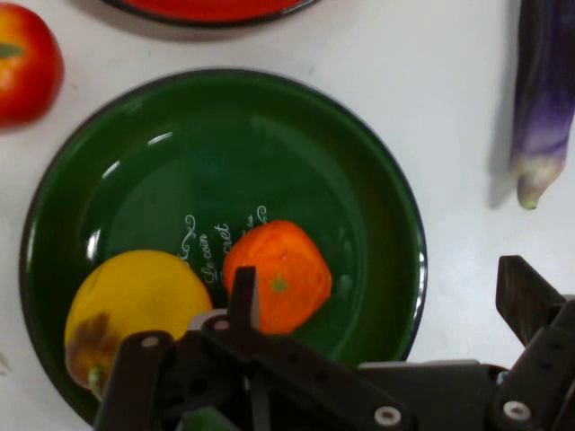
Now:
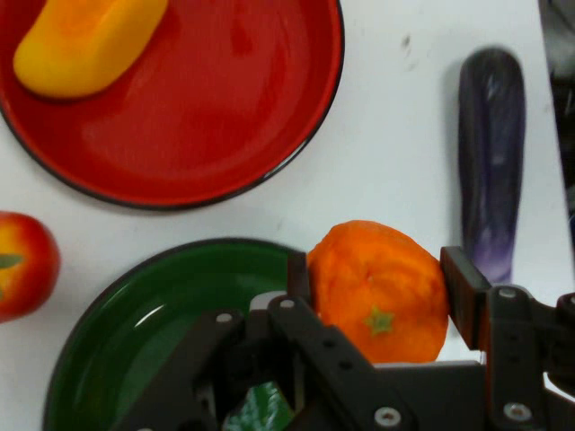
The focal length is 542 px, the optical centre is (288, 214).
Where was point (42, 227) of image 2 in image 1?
[44, 26]
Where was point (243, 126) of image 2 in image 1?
out of view
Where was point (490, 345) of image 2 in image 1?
on the gripper
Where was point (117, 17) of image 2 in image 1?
out of view
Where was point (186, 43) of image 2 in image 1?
out of view
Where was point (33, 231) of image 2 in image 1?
[34, 26]
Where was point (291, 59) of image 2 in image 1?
out of view
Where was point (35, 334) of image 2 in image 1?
[30, 152]
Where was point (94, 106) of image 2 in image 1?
out of view
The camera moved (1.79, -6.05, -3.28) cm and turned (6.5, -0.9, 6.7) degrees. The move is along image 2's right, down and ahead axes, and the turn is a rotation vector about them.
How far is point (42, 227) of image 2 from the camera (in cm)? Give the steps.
Same point in image 1: (44, 26)
Lens distortion: small
With the camera's turn undone = (44, 26) rotated by (-6.5, 0.9, -6.7) degrees = (45, 121)
Parallax in y = 121 - 227 = -106 px
Pixels from centre = 121 - 214 = -93 px
Depth = (focal length · move down - pixels from centre · move ahead) / parallax = (542 · (-6.05) - (-93) · (-3.28)) / (-106) = (-3279.1 - 305.04) / (-106) = -3584.14 / (-106) = 33.8 cm
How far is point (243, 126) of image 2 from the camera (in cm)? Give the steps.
Same point in image 1: out of view, so can't triangulate
Depth ≈ 37.8 cm
